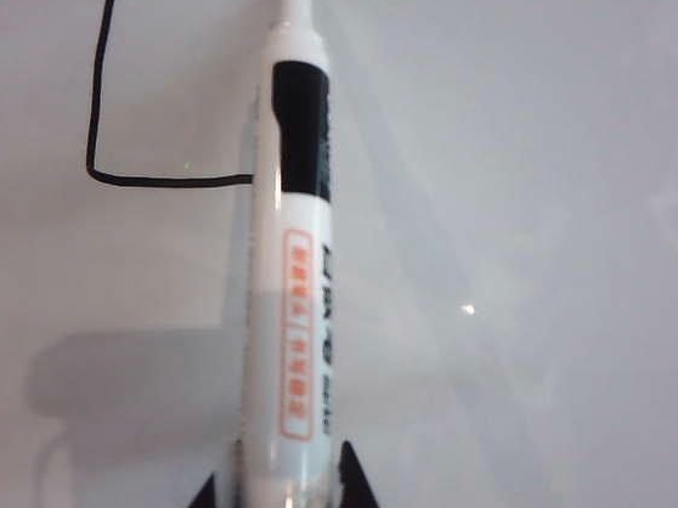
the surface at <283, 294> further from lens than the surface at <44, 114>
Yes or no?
No

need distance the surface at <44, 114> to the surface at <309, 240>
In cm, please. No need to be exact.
Approximately 11 cm

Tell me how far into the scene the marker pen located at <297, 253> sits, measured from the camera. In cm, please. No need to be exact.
Approximately 9 cm

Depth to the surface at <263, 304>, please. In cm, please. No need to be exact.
Approximately 9 cm

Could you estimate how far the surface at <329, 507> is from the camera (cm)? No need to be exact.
Approximately 8 cm

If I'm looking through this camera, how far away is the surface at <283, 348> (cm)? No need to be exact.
Approximately 9 cm

